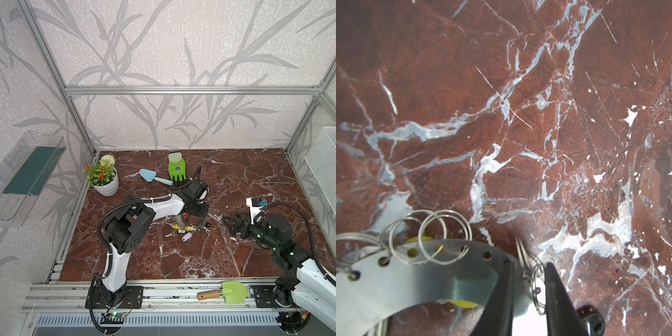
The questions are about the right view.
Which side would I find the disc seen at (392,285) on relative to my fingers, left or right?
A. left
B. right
A
